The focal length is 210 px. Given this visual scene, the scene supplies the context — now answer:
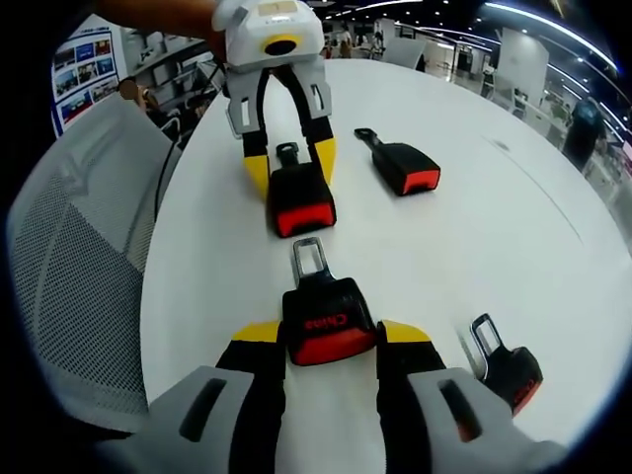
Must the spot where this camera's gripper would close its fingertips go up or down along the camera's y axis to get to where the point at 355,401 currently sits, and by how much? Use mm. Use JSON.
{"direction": "down", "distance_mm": 41}

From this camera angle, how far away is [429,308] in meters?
0.131

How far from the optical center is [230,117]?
6.11 inches

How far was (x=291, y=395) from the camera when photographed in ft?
0.331

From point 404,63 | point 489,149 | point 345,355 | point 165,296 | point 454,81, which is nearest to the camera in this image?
point 345,355

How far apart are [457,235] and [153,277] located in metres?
0.301

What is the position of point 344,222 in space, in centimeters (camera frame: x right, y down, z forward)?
(1.9, -1.0, 18.6)

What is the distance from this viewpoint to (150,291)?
0.146 metres

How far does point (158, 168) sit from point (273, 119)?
237 millimetres

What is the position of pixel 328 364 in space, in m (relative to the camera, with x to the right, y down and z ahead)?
(0.004, 0.083, 0.114)

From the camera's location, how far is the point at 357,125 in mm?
318

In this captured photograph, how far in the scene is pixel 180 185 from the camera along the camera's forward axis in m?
0.249

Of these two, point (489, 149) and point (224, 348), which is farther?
point (489, 149)

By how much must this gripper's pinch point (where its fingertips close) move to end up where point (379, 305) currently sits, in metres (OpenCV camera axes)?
(0.036, -0.011, 0.012)

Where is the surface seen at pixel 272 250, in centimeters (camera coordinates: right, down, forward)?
(-4.2, 1.4, 17.1)

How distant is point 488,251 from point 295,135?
30.4 cm

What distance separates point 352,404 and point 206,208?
230 millimetres

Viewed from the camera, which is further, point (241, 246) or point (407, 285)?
point (241, 246)

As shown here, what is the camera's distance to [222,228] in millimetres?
190

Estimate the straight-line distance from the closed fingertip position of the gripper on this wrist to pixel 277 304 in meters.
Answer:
0.041

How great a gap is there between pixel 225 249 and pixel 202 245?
0.094 ft

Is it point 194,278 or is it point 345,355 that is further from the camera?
point 194,278

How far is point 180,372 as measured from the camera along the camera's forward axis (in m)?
0.104

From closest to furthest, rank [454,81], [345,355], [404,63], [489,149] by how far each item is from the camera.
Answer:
[345,355]
[489,149]
[404,63]
[454,81]

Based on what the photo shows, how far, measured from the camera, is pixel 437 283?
0.468 ft

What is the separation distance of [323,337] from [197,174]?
284 millimetres

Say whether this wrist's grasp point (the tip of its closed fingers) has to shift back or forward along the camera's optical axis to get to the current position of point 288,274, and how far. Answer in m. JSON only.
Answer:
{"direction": "forward", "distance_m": 0.031}
